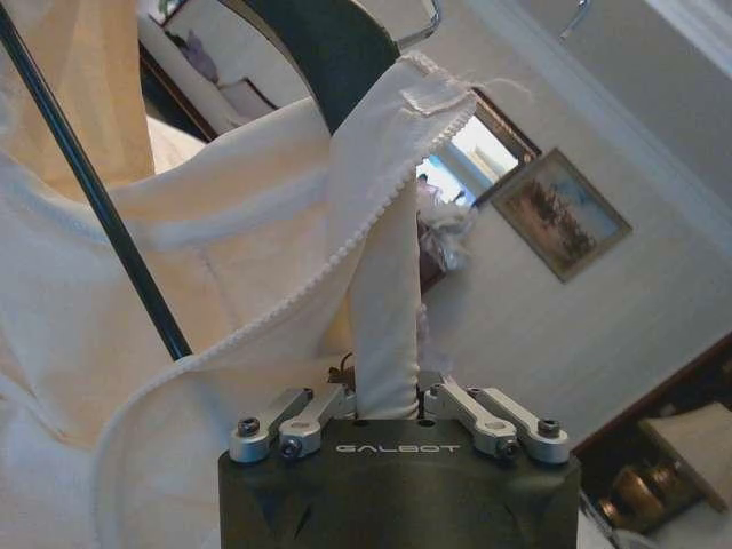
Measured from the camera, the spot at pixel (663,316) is 3.13 meters away.
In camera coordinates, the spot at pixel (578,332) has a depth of 3.26 meters.
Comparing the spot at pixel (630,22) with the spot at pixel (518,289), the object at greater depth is the spot at pixel (518,289).
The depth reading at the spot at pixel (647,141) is 3.14 meters.
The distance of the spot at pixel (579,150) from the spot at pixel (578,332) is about 1.33 meters.
